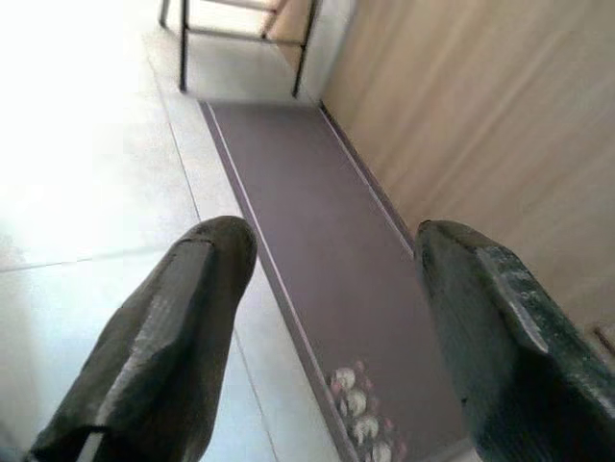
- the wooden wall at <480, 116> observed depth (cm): 97.4
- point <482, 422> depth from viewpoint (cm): 6.8
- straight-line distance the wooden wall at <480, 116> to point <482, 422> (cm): 104.1
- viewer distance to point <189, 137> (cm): 123.3
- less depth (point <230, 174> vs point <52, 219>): point <52, 219>
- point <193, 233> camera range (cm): 8.2
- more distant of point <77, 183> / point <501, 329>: point <77, 183>
